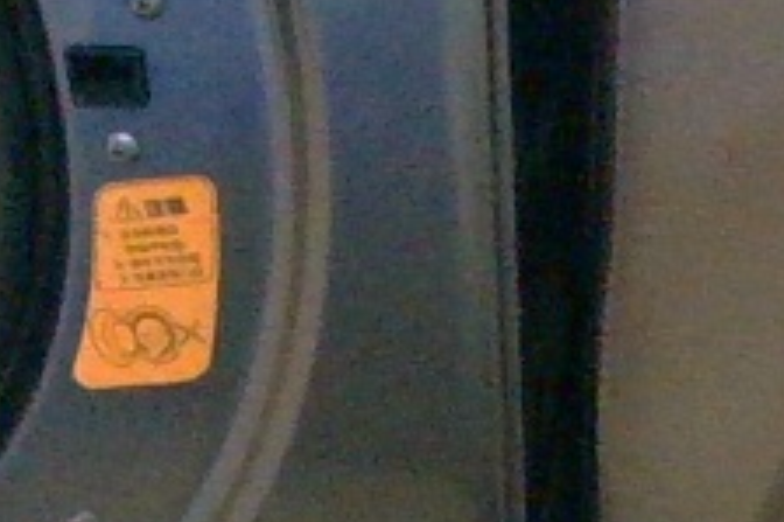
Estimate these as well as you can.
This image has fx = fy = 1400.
Q1. I'm about to grab the yellow sticker. How wide is it? A rough figure will do. Don't use digits.
A1. Three centimetres

Q2. So how far away from us is the yellow sticker in this picture? A rough figure will do. Don't use digits.
A2. Thirty-five centimetres

